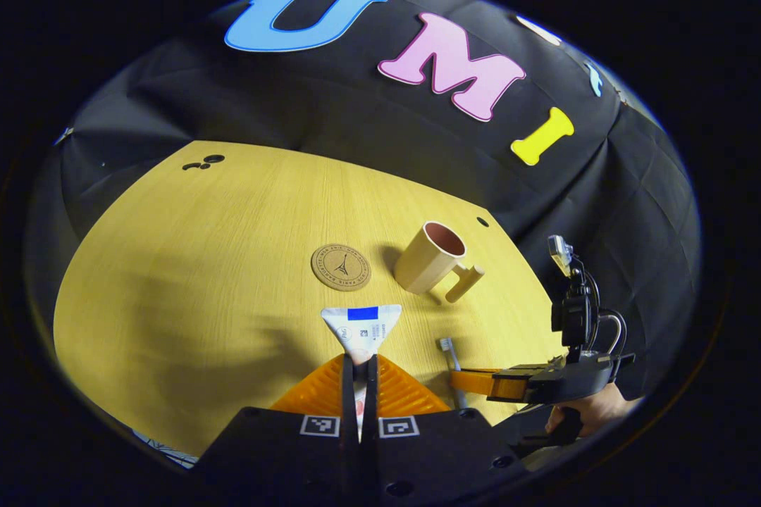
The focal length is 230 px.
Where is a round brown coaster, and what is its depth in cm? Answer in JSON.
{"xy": [339, 265], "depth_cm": 32.5}
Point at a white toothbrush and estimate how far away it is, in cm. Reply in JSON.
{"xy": [446, 340], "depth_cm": 29.3}
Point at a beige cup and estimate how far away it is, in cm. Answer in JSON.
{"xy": [434, 254], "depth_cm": 28.9}
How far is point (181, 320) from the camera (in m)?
0.180
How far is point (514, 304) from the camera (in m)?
0.425
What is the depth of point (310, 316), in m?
0.253
